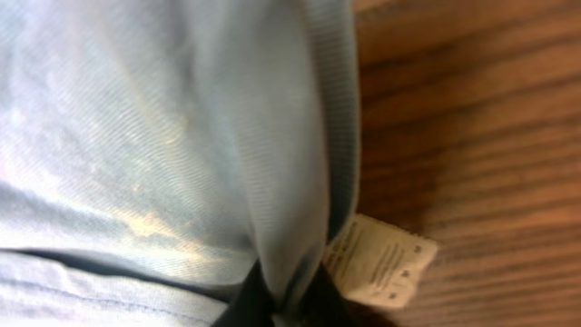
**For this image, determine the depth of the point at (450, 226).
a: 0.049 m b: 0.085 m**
b

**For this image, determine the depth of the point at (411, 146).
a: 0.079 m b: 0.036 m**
a

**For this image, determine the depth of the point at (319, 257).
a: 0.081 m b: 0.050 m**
a

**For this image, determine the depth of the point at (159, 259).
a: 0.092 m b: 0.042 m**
a

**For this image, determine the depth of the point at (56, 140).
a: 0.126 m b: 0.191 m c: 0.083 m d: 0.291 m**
c

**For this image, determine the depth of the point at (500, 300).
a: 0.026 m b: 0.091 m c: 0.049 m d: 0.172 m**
b

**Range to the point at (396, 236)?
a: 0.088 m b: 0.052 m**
a

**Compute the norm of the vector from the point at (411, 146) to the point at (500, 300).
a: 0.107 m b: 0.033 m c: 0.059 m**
c

